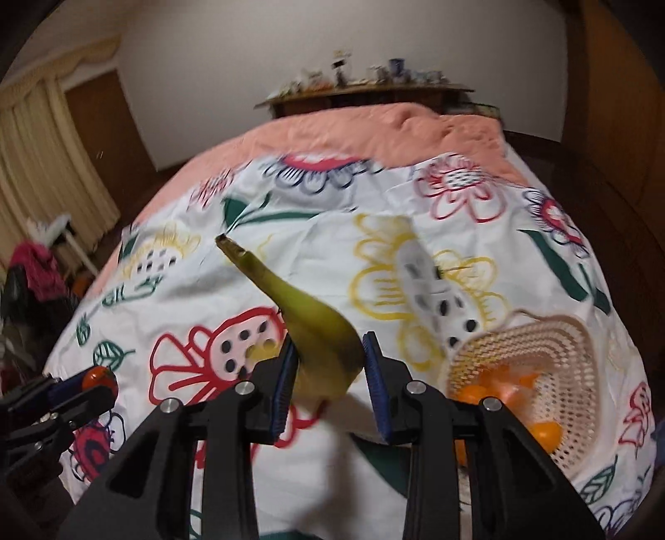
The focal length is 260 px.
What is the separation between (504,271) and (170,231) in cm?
67.7

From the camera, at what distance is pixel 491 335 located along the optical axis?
7.67 inches

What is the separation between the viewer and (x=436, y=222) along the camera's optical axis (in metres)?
0.383

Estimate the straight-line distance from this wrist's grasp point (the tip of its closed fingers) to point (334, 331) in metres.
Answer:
0.035

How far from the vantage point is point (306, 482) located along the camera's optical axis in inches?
4.60

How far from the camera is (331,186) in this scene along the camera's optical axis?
41.0cm

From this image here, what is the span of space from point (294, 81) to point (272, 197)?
2549mm

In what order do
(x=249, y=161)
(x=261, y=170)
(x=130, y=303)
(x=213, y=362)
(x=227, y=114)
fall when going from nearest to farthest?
(x=213, y=362) < (x=130, y=303) < (x=261, y=170) < (x=249, y=161) < (x=227, y=114)

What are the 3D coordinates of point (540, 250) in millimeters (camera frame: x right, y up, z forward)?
(314, 35, 284)

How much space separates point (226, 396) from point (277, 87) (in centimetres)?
302.1

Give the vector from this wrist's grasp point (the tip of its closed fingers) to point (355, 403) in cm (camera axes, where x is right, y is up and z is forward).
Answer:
(1.6, -5.0, 2.6)

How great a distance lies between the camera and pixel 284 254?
0.275 meters

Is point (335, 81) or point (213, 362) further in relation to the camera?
point (335, 81)

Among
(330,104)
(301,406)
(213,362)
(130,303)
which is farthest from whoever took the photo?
(330,104)

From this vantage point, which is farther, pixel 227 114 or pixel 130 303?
pixel 227 114

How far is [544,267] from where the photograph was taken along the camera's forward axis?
0.268 m

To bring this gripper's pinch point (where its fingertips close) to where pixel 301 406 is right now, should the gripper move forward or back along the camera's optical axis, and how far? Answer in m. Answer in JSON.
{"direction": "forward", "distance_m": 0.033}

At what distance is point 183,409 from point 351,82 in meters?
2.780

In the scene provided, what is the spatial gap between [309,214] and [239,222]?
10.8cm

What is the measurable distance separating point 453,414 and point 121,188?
12.944 feet

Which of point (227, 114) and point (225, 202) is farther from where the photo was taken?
point (227, 114)

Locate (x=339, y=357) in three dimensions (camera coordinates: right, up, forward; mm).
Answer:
(4, -34, 101)

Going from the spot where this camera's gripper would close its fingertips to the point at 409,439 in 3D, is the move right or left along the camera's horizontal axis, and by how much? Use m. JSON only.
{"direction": "right", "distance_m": 0.023}

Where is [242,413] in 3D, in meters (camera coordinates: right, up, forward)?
(-0.026, -0.042, 0.065)

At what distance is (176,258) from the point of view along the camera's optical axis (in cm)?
48.1

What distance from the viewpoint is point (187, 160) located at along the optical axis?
9.768 ft

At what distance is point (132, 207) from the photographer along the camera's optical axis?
2.649m
